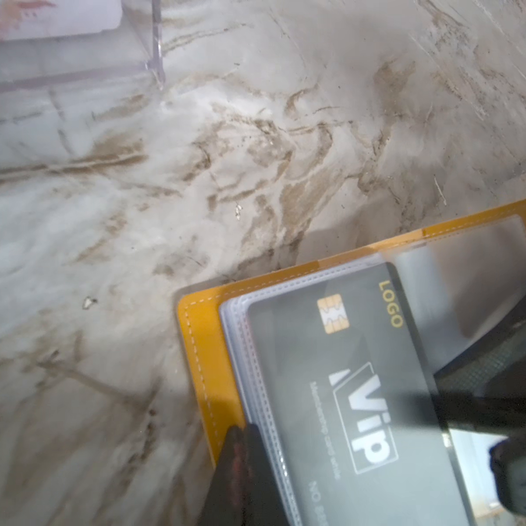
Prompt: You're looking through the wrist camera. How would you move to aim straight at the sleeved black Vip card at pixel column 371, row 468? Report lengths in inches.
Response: 1.6 in right, 0.1 in down

